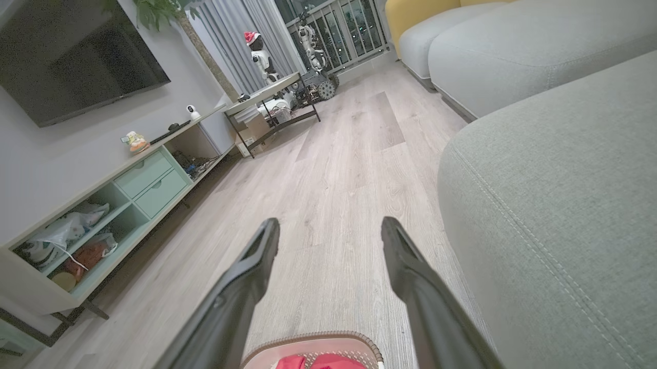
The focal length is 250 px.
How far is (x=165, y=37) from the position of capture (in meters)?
2.642

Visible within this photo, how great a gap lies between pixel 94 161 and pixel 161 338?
1471 millimetres

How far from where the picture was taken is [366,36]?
3544mm

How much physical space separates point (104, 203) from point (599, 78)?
195.9cm

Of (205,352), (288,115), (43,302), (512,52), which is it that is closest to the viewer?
(205,352)

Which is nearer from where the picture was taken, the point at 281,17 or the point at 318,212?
the point at 318,212

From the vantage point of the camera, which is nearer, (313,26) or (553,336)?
(553,336)

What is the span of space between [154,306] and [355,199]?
0.977m

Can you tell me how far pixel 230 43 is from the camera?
11.334 feet

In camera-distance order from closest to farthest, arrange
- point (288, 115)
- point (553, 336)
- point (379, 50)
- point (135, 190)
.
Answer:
1. point (553, 336)
2. point (135, 190)
3. point (288, 115)
4. point (379, 50)

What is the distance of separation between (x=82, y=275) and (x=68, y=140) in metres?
0.935

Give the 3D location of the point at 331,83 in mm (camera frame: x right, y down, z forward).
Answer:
(50, -1304, 3288)

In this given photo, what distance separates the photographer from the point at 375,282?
705 millimetres

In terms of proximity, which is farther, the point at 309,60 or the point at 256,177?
the point at 309,60

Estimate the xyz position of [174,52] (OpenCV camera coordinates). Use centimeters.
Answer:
(-164.3, -142.9, 271.2)

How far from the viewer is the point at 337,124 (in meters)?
2.108

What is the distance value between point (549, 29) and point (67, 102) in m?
2.496

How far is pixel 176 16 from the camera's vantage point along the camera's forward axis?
2748 millimetres

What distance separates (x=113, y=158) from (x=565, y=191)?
2.396m

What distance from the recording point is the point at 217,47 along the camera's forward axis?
11.238 feet

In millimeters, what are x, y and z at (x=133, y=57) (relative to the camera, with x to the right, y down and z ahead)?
(-1714, -1132, 2213)

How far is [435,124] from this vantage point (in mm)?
1344

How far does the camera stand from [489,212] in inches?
12.17
